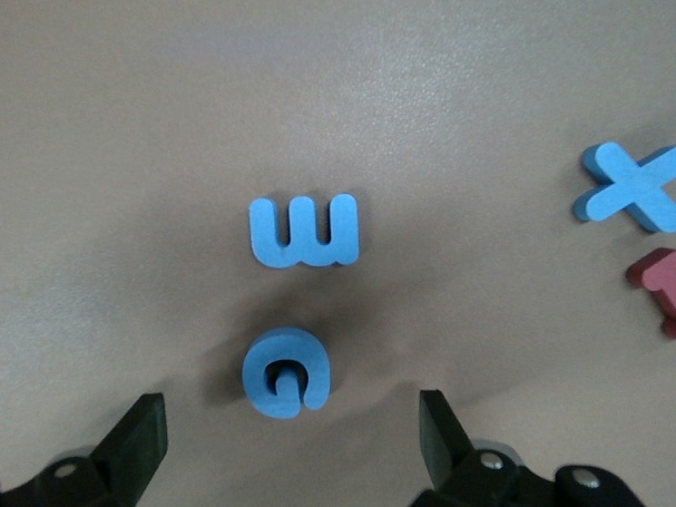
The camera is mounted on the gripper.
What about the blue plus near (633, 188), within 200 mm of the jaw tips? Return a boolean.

True

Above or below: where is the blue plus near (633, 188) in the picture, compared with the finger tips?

Above

